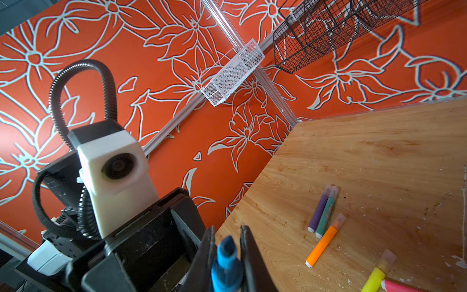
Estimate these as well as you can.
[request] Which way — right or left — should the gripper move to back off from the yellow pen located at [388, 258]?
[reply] left
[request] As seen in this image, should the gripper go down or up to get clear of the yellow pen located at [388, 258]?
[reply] up
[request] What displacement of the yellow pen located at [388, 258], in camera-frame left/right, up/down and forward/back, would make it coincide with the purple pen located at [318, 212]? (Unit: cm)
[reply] 4.0 centimeters left; 1.5 centimeters up; 14.0 centimeters forward
